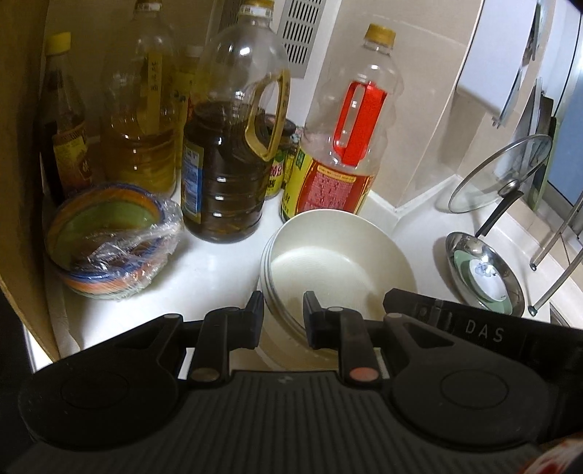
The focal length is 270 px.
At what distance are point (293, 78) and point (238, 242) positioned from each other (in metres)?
0.278

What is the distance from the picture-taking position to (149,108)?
0.852ft

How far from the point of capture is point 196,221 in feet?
1.036

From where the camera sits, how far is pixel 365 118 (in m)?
0.261

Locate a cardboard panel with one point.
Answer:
[18, 146]

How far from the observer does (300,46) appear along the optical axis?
1.169 ft

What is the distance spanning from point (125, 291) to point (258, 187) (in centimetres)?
18.8

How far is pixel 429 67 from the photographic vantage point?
0.280m

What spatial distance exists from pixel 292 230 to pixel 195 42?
391 millimetres

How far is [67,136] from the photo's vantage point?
21.1 cm

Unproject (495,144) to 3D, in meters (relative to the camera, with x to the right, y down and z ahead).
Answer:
(0.596, -0.241, 0.569)

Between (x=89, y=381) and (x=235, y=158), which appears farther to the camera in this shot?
(x=235, y=158)

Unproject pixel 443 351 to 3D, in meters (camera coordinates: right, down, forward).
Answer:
(0.046, 0.035, 0.062)

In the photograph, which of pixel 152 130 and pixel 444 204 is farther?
pixel 444 204

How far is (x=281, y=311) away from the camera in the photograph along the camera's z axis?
0.155 meters

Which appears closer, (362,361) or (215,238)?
(362,361)

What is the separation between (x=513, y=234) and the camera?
1.922 ft

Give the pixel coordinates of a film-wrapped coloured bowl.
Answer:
[113,241]

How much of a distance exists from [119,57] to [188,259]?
10.10 inches
